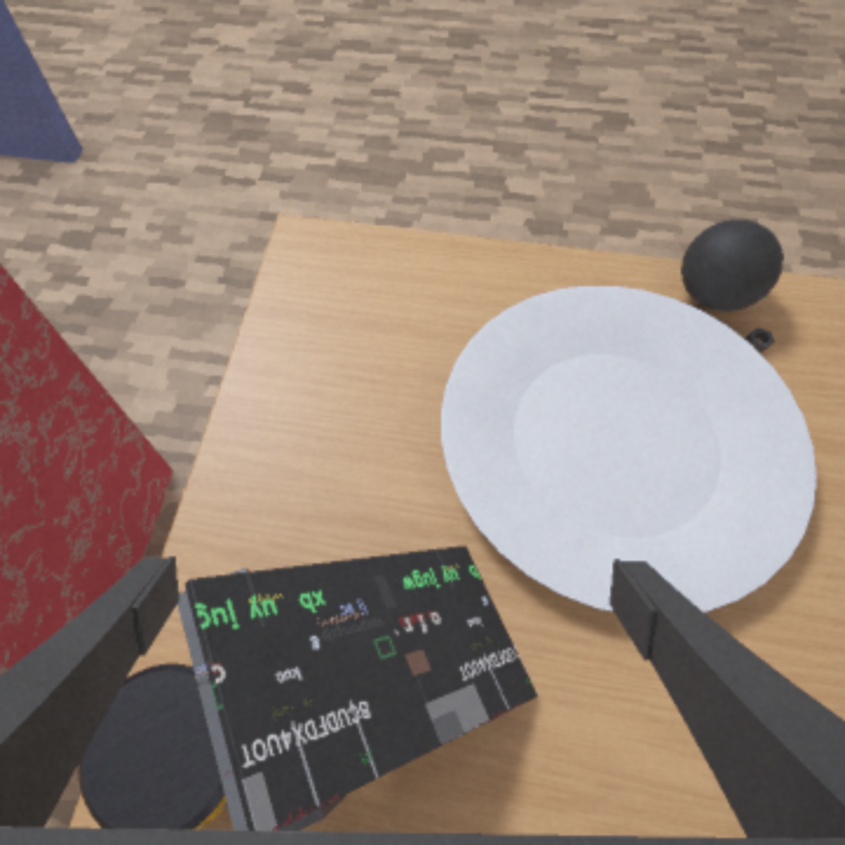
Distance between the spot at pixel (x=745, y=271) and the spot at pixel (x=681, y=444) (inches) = 5.1
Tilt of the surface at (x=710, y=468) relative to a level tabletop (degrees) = 1
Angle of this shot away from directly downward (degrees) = 27
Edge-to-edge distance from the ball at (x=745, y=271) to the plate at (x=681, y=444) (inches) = 0.3
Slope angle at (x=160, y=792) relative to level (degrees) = 0
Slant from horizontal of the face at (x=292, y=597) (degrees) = 45
